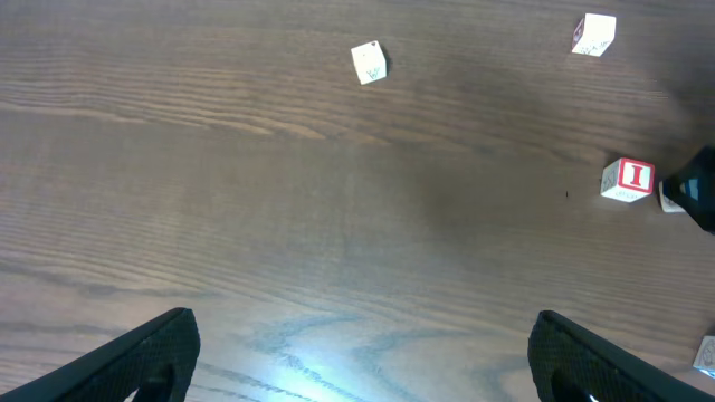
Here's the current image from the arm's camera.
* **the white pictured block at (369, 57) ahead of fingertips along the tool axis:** 35.0 cm
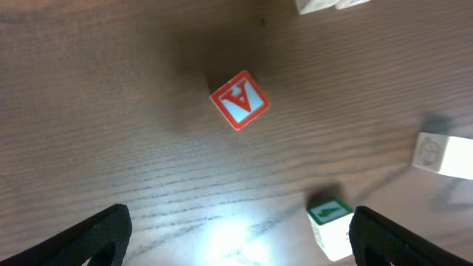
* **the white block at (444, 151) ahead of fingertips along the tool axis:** 8.7 cm
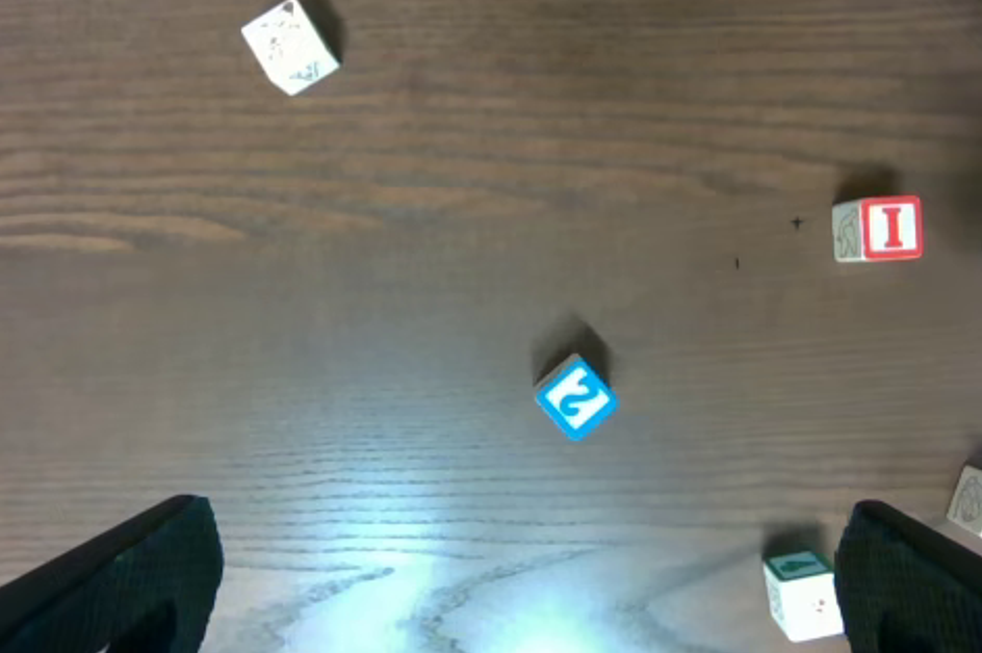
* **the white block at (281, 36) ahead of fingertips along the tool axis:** 26.9 cm
